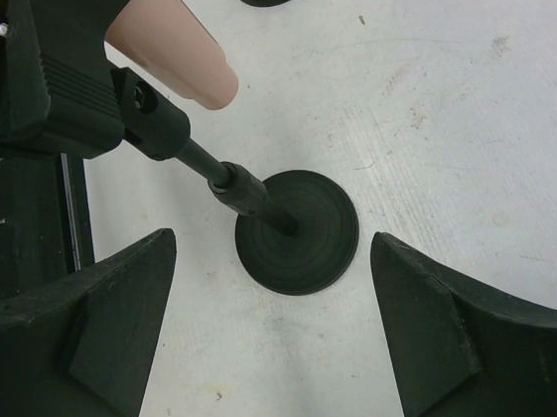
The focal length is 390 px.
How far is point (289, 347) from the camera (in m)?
0.321
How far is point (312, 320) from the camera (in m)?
0.322
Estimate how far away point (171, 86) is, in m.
0.172
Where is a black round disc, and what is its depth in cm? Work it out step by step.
Pixel: (300, 263)
Edge pixels: (262, 285), (334, 183)
Apparent size = √((334 - 262)² + (285 - 183)²) = 125 px
Real size ≈ 10.7 cm
Distance from the camera = focal length × real size / apparent size = 390 × 10.7 / 125 = 33.4 cm
